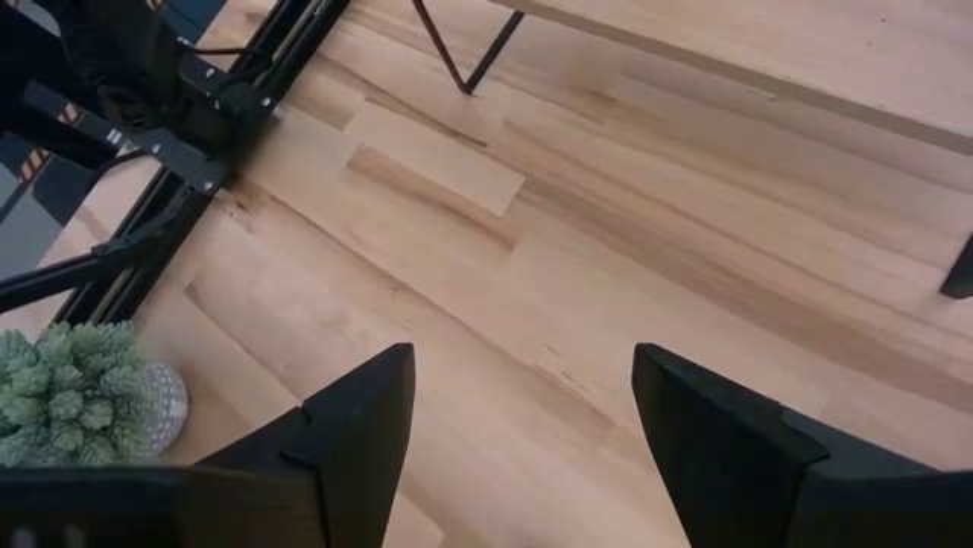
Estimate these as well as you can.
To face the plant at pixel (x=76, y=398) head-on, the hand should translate 0.316 meters left and 0.159 meters down.
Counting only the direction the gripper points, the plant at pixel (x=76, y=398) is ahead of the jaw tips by 0.215 meters.
